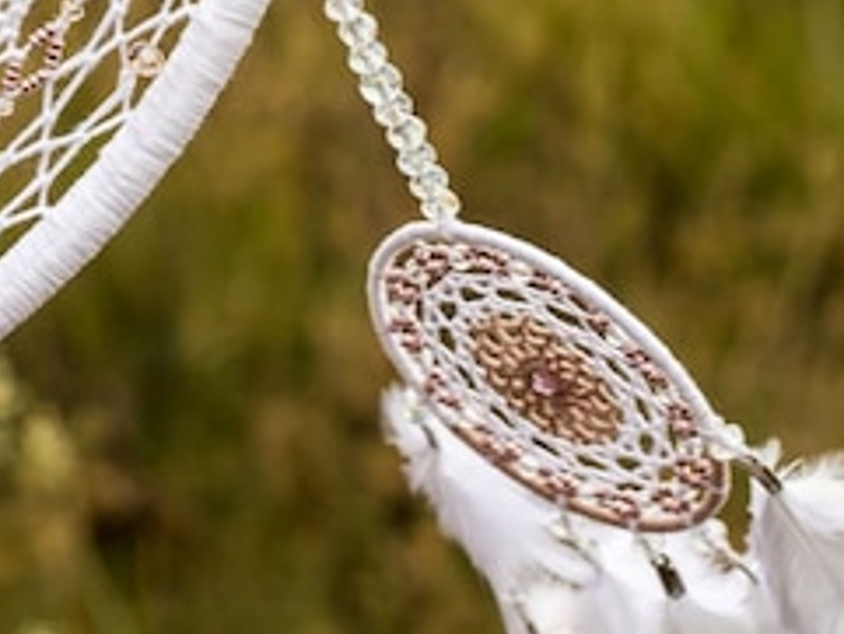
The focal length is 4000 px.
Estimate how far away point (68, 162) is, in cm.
72.3
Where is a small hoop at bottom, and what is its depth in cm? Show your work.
Pixel: (548, 376)
Opposite edges: (379, 250), (716, 509)
Size in pixels = sqrt((716 - 379)^2 + (509 - 250)^2) = 425 px
Physical size ≈ 7.8 cm
Depth = focal length * physical size / size in pixels = 4000 * 7.8 / 425 = 73.4 cm
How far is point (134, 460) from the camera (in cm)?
110.5
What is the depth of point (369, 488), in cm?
108.3
